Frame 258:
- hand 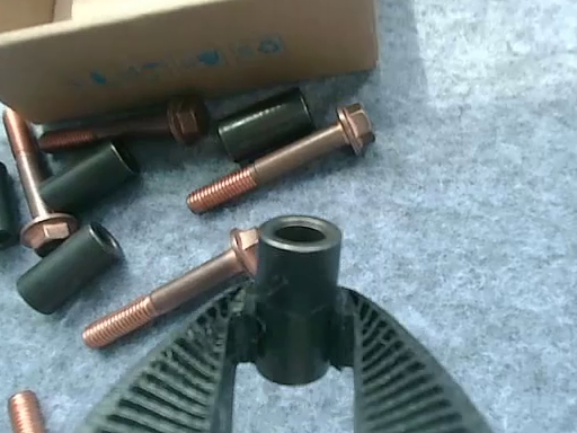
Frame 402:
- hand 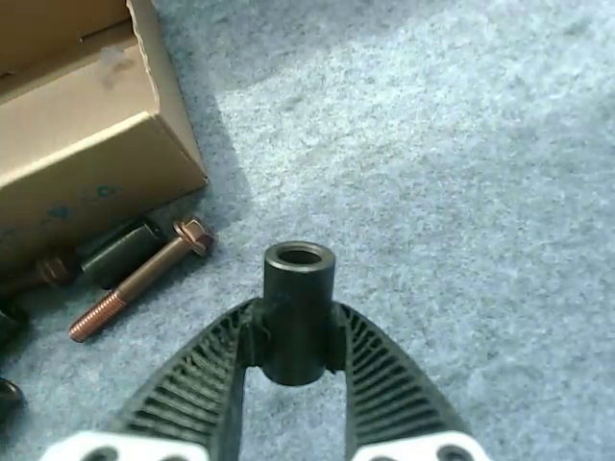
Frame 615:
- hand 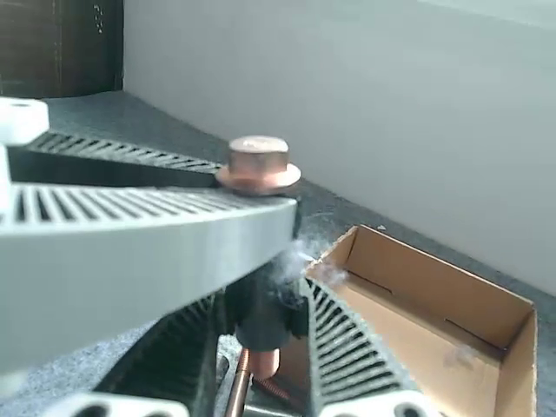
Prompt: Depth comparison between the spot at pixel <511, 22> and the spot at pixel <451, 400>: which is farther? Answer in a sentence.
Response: I think the spot at pixel <511, 22>.

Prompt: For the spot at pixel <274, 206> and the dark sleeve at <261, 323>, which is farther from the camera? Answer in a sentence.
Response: The dark sleeve at <261, 323> is deeper.

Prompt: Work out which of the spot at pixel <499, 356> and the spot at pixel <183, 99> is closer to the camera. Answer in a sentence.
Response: The spot at pixel <499, 356> is closest.

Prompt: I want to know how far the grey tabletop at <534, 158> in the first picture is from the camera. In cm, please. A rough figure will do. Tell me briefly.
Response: Approximately 17 cm.

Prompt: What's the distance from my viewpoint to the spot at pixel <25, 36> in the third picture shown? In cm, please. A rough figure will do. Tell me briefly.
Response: 58 cm, roughly.

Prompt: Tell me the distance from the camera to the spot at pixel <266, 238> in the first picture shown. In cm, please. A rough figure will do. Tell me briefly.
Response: 11 cm from the camera.

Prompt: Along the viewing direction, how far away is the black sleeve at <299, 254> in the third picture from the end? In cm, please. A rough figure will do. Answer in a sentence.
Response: It's 10 cm away.

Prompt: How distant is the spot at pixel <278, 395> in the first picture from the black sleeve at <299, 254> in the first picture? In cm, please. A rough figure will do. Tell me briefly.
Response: Roughly 9 cm in a straight line.

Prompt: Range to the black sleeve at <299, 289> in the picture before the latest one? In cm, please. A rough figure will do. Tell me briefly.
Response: 10 cm from the camera.

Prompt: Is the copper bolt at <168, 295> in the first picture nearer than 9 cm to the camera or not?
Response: no

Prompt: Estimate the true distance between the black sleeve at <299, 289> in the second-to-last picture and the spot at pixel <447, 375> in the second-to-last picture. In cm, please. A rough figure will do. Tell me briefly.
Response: roughly 9 cm

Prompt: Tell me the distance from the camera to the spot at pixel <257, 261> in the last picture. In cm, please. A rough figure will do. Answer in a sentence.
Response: It's about 8 cm away.

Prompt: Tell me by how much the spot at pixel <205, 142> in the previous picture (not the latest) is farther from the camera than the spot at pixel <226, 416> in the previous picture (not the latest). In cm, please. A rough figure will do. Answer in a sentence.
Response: That's about 15 cm.

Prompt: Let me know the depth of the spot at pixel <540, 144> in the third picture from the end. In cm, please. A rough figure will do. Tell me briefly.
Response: 18 cm from the camera.

